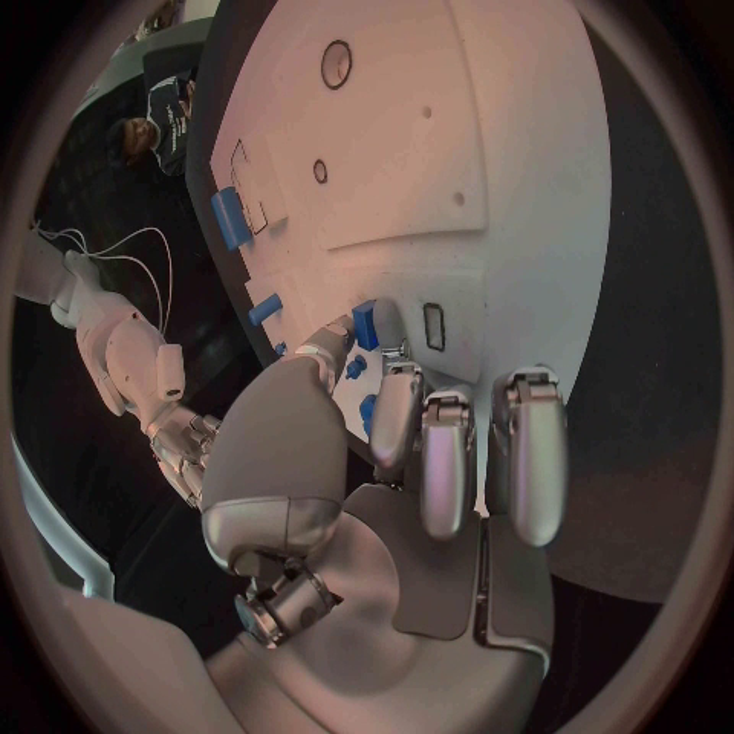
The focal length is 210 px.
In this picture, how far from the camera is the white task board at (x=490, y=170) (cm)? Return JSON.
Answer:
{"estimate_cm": 6.2}
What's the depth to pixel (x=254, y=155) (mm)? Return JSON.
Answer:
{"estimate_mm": 116}
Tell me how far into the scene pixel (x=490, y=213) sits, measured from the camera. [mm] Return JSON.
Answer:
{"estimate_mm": 72}
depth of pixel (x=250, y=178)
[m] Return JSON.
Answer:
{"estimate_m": 0.131}
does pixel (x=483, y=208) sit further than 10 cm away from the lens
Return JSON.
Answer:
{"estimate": false}
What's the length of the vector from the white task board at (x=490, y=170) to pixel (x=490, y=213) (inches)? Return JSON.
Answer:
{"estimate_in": 0.6}
